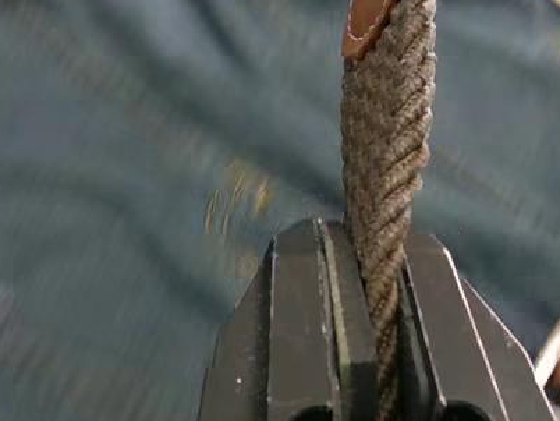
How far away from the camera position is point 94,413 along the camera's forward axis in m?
0.14

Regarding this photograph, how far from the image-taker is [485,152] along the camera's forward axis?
0.23 meters

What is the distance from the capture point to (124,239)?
16.9cm

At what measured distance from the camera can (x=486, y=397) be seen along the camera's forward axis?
0.06 meters

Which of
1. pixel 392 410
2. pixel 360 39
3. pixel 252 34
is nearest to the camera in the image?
pixel 392 410

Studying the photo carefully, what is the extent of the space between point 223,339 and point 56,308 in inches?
4.19

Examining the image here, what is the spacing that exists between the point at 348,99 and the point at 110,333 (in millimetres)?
102

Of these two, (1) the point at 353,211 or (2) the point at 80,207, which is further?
(2) the point at 80,207

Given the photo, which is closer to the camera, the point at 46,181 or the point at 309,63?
the point at 46,181

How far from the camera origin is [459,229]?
19.5 cm

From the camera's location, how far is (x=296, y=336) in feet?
0.20

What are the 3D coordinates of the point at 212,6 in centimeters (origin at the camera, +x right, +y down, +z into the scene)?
(-2.7, -8.3, 22.6)

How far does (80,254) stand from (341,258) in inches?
4.50

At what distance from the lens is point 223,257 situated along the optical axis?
17.0 cm

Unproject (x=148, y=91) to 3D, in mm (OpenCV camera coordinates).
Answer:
(-46, -42, 198)

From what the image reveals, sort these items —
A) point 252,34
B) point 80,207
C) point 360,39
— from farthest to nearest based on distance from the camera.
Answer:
point 252,34 → point 80,207 → point 360,39

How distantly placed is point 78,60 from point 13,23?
2.9 centimetres

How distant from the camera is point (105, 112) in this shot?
192 millimetres

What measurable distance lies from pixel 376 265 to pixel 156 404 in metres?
0.10

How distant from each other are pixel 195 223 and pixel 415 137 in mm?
115

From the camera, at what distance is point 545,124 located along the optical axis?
24.5cm

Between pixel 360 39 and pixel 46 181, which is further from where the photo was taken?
pixel 46 181

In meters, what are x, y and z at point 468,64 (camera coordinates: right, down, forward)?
(0.090, -0.070, 0.256)
